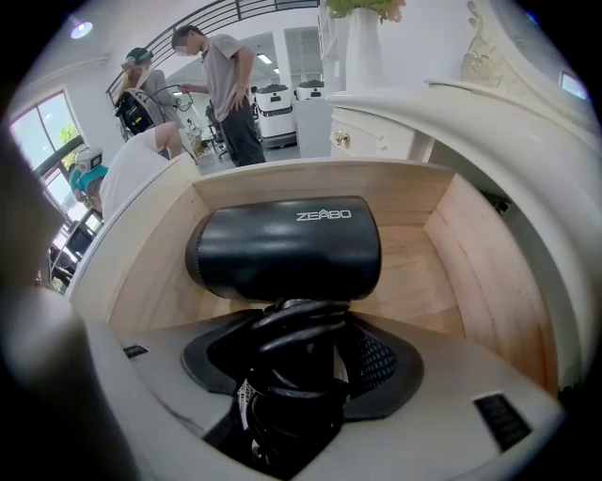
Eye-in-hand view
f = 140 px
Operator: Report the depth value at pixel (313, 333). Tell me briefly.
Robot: The image puts pixel (313, 333) at a depth of 6.3 cm.
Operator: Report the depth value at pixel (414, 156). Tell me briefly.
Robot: Pixel (414, 156) lies at roughly 10.1 cm from the camera.
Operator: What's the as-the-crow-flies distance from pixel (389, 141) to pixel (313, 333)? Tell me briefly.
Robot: From pixel (389, 141) to pixel (313, 333) it is 19.6 cm.
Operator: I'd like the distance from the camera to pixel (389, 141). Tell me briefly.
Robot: The depth of pixel (389, 141) is 12.6 cm.
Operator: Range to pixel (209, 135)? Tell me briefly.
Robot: Pixel (209, 135) is at a depth of 253.9 cm.
